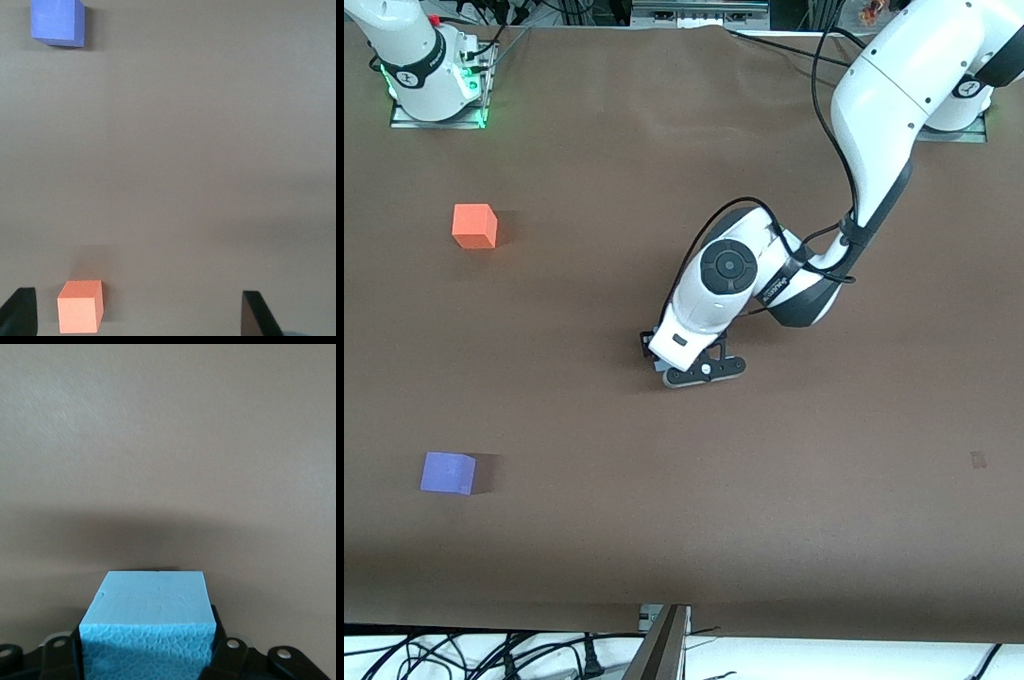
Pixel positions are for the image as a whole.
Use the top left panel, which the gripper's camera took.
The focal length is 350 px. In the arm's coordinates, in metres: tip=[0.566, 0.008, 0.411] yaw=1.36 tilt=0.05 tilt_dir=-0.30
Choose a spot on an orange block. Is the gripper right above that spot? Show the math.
Orange block: at (79, 305)
Going straight down, the gripper lands at: (157, 165)
Gap right in the image ≈ -0.128 m
Gap up in the image ≈ -0.215 m
Image right, in the arm's axes = (cos(yaw), sin(yaw)) = (cos(1.36), sin(1.36)) = (0.209, 0.978)
Image up, in the arm's axes = (-sin(yaw), cos(yaw)) = (-0.978, 0.209)
Move = gap right · image right + gap up · image up = -0.128 · (0.209, 0.978) + (-0.215) · (-0.978, 0.209) = (0.184, -0.170) m
New position = tip + move = (0.566, 0.008) + (0.184, -0.170) = (0.750, -0.162) m
Length of the move = √(0.184² + (-0.170)²) = 0.251 m
Lined up (within 0.02 m)? 0.251 ≥ 0.02, so no
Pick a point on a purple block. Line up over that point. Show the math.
Purple block: at (58, 20)
Going straight down, the gripper lands at: (157, 165)
Gap right in the image ≈ -0.130 m
Gap up in the image ≈ 0.212 m
Image right, in the arm's axes = (cos(yaw), sin(yaw)) = (cos(1.36), sin(1.36)) = (0.209, 0.978)
Image up, in the arm's axes = (-sin(yaw), cos(yaw)) = (-0.978, 0.209)
Move = gap right · image right + gap up · image up = -0.130 · (0.209, 0.978) + 0.212 · (-0.978, 0.209) = (-0.235, -0.083) m
New position = tip + move = (0.566, 0.008) + (-0.235, -0.083) = (0.331, -0.075) m
Length of the move = √((-0.235)² + (-0.083)²) = 0.249 m
Lined up before moving (within 0.02 m)? 0.249 ≥ 0.02, so no
